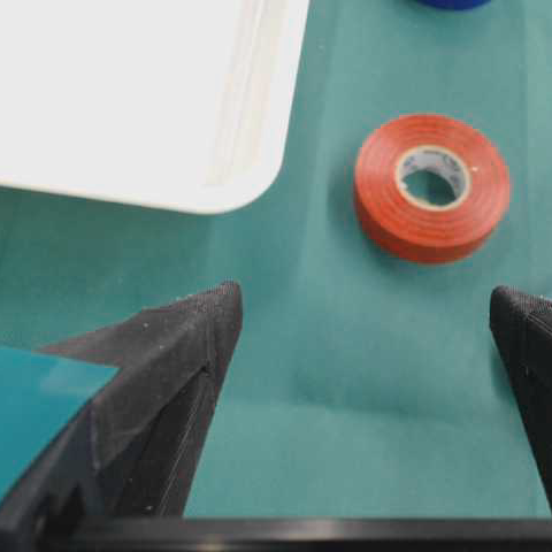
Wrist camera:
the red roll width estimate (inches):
2.9
